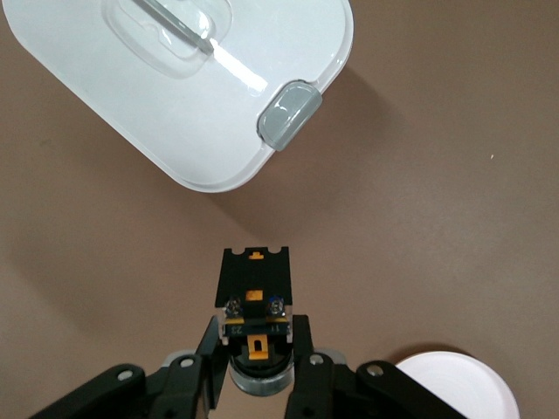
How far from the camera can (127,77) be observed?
32.9 centimetres

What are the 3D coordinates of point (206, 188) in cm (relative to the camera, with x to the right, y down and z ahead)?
(-7.3, -2.1, 32.8)

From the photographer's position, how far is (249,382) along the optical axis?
13.8 centimetres

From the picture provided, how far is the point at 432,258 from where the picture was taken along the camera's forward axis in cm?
44.7

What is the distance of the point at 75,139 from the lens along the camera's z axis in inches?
19.80

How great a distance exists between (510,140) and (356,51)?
22.7 centimetres

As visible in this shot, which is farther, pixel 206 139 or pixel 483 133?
pixel 483 133

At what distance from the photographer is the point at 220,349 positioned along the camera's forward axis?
0.453 ft

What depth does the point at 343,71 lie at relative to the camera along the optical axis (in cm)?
44.7

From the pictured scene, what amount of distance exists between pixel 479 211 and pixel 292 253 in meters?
0.252

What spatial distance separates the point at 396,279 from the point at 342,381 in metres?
0.371

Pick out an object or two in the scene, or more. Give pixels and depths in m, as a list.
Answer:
- orange switch (254,319): 0.122 m

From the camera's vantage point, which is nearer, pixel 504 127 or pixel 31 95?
pixel 504 127

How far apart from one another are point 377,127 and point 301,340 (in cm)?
37.2

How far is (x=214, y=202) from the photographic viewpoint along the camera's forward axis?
482mm

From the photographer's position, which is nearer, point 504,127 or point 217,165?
point 217,165

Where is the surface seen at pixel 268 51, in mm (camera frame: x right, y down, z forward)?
(-12, -146, 307)

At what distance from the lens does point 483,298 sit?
1.449ft
